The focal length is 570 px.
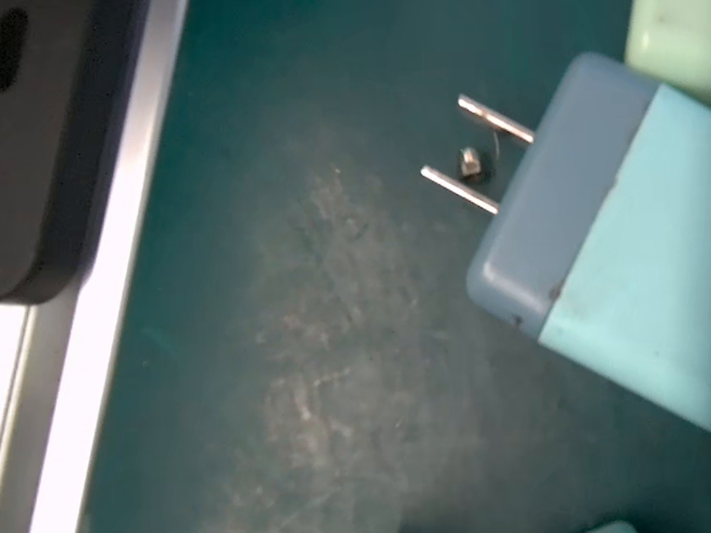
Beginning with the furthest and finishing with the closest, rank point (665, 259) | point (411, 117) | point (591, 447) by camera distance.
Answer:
point (411, 117)
point (591, 447)
point (665, 259)

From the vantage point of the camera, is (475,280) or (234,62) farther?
(234,62)

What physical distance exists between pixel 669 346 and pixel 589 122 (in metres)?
0.035

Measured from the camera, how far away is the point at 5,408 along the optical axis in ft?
0.448

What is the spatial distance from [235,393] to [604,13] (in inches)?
4.01

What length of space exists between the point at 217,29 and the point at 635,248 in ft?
0.325

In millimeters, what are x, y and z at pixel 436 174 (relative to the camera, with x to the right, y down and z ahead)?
(17, -17, 114)

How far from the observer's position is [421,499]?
10.7 cm

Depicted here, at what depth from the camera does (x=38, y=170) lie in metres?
0.132

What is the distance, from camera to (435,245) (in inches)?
4.46

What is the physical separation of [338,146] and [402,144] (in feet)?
0.043

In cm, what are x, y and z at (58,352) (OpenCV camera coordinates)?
(-5.5, 1.6, 13.5)

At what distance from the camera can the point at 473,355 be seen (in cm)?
10.8

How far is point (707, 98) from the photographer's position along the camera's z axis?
0.082 metres

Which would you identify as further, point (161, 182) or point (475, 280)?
point (161, 182)

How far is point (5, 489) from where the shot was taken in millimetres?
134

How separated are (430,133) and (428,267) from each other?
0.026 m

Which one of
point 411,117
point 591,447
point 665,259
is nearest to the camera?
point 665,259

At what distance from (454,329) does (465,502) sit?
1.20 inches

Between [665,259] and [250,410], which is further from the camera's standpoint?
[250,410]

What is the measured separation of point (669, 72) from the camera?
83 millimetres

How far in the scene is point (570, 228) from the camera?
8.2cm

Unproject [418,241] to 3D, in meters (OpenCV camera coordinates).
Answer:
(0.013, -0.005, 0.114)
